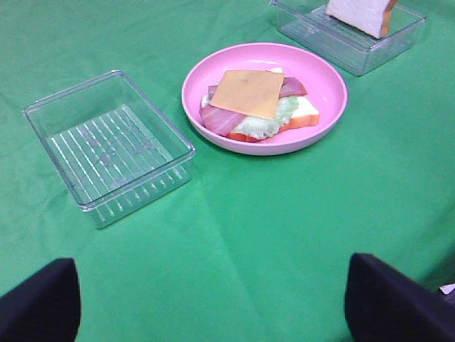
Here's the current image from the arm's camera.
Looking at this frame, should the TCP go left to align with the cheese located at column 249, row 93?
[A] Yes
[B] No

[B] No

Ignoring left-right and up-down, how far ahead of the fingers along the gripper's axis is the cheese located at column 249, row 93?
[A] 640 mm
[B] 413 mm

[B] 413 mm

